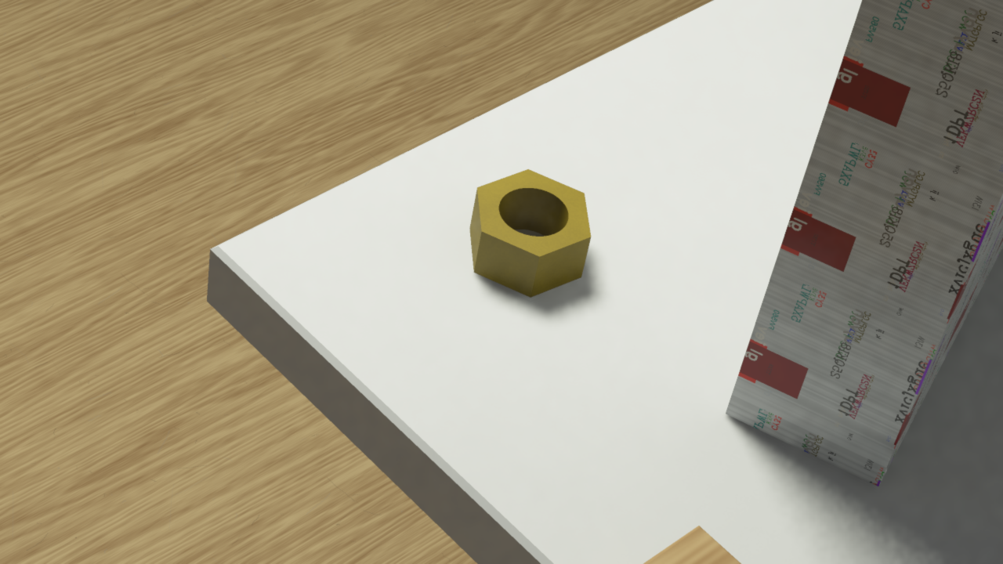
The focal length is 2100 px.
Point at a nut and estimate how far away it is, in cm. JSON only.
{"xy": [537, 214], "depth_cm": 75.0}
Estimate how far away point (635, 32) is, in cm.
195.8
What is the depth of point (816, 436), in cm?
69.1
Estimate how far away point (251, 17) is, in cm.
189.3
